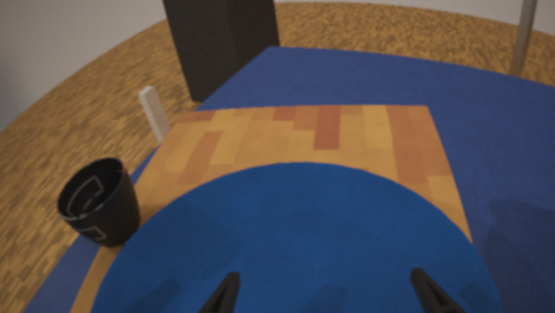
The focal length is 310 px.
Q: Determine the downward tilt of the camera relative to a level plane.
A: Roughly 39°
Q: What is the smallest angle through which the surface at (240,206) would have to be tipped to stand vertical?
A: Roughly 64°
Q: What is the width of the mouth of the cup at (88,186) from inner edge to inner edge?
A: Roughly 5.6 cm
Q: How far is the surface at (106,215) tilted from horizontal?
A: Roughly 85°
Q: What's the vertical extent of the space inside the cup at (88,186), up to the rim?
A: Roughly 3.8 cm
